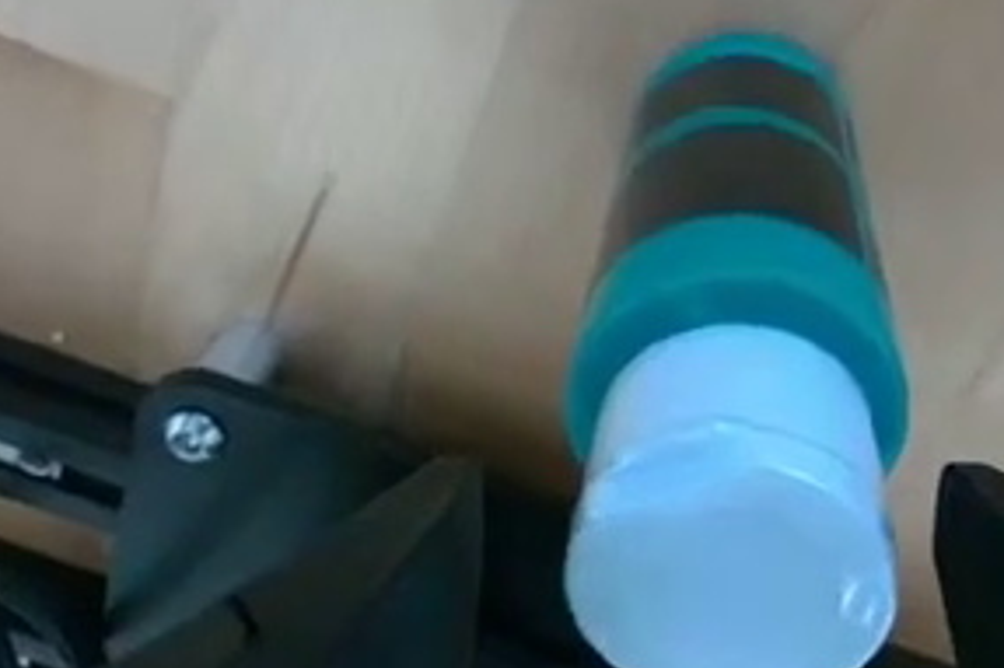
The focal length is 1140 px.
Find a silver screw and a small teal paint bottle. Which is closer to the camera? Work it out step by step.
Silver screw: pixel (190, 428), depth: about 18.3 cm
Small teal paint bottle: pixel (736, 372), depth: about 9.5 cm
Comparison: 9.5 < 18.3
Answer: small teal paint bottle
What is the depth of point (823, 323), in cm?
10.3
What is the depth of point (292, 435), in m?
0.18
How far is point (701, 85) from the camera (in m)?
0.15
